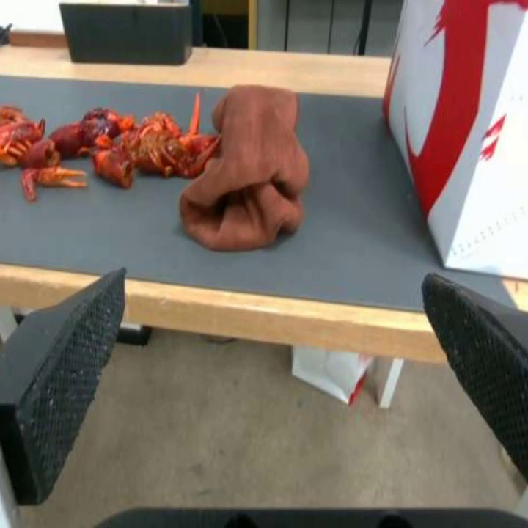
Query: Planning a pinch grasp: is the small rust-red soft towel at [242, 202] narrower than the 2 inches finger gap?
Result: no
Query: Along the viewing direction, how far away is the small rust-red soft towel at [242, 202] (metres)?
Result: 0.268 metres
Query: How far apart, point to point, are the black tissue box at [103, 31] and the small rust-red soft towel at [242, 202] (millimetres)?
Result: 565 millimetres
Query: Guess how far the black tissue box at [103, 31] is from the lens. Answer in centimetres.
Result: 67.1 centimetres
